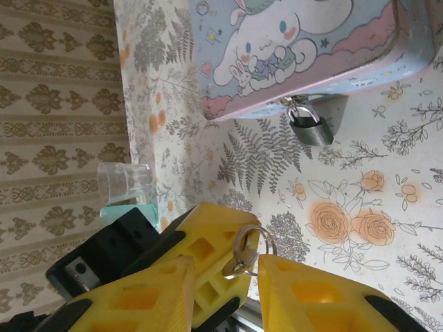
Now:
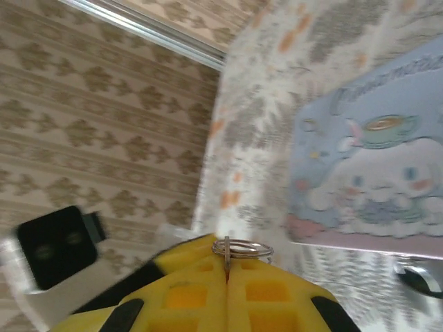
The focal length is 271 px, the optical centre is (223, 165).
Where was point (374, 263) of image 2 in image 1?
[282, 124]
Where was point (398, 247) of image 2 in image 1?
[281, 90]
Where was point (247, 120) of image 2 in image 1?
[151, 38]
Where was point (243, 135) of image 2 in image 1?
[152, 54]
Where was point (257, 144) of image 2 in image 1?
[167, 59]
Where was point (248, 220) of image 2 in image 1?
[179, 133]
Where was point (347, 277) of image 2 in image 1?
[264, 144]
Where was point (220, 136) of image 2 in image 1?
[131, 63]
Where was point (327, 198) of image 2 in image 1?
[229, 73]
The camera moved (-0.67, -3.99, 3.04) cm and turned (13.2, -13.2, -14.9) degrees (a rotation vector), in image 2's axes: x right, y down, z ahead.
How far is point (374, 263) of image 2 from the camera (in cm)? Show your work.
Match in image 1: (282, 124)
Lens distortion: small
Without the rotation = (282, 124) rotated by (-13.2, 13.2, 14.9) degrees = (353, 212)
Shift in y = 212 − 263 = -51 px
Pixels from centre = 212 − 165 = 47 px
Depth = (focal length × move down − pixels from centre × move ahead) / shift = (271 × (-3.99) − 47 × 3.04) / (-51) = (-1081.29 − 142.88) / (-51) = -1224.17 / (-51) = 24.0 cm
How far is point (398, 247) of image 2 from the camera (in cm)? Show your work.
Match in image 1: (281, 90)
Lens distortion: small
Without the rotation = (281, 90) rotated by (-13.2, 13.2, 14.9) degrees = (358, 177)
Shift in y = 177 − 247 = -70 px
Pixels from centre = 177 − 165 = 12 px
Depth = (focal length × move down − pixels from centre × move ahead) / shift = (271 × (-3.99) − 12 × 3.04) / (-70) = (-1081.29 − 36.48) / (-70) = -1117.77 / (-70) = 16.0 cm
